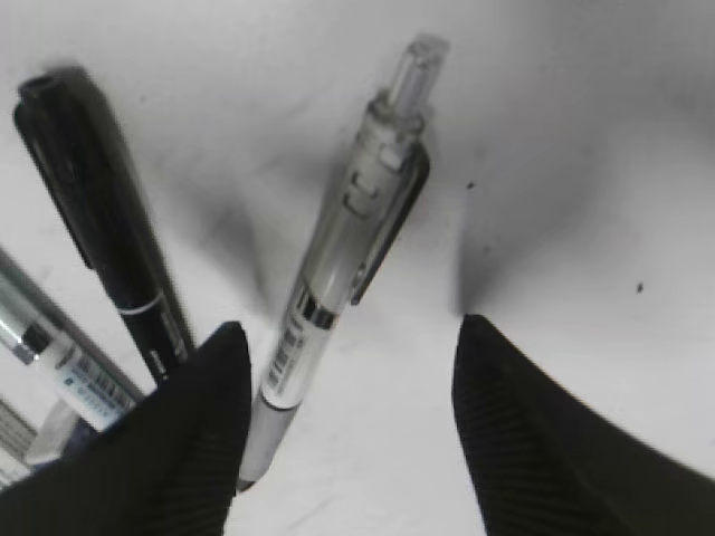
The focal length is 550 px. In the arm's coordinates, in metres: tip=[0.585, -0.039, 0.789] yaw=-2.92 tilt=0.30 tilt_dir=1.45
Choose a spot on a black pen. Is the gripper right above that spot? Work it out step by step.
Black pen: pixel (106, 223)
Going straight down, the gripper lands at: (359, 311)
Gap right in the picture ≈ -0.049 m
Gap up in the picture ≈ 0.031 m
Picture right, in the arm's axes = (cos(yaw), sin(yaw)) = (cos(-2.92), sin(-2.92)) = (-0.976, -0.220)
Picture up, in the arm's axes = (-sin(yaw), cos(yaw)) = (0.220, -0.976)
Move = gap right · picture right + gap up · picture up = -0.049 · (-0.976, -0.220) + 0.031 · (0.220, -0.976) = (0.055, -0.019) m
New position = tip + move = (0.585, -0.039) + (0.055, -0.019) = (0.640, -0.058) m
Distance to move = √(0.055² + (-0.019)²) = 0.058 m
Lined up (within 0.02 m)? 0.058 ≥ 0.02, so no
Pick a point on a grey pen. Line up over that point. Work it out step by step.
Grey pen: pixel (335, 268)
Going straight down, the gripper lands at: (359, 311)
Gap right in the picture ≈ -0.004 m
Gap up in the picture ≈ 0.021 m
Picture right, in the arm's axes = (cos(yaw), sin(yaw)) = (cos(-2.92), sin(-2.92)) = (-0.976, -0.220)
Picture up, in the arm's axes = (-sin(yaw), cos(yaw)) = (0.220, -0.976)
Move = gap right · picture right + gap up · picture up = -0.004 · (-0.976, -0.220) + 0.021 · (0.220, -0.976) = (0.009, -0.020) m
New position = tip + move = (0.585, -0.039) + (0.009, -0.020) = (0.594, -0.059) m
Distance to move = √(0.009² + (-0.020)²) = 0.022 m
Lined up to begin with (within 0.02 m)? 0.022 ≥ 0.02, so no
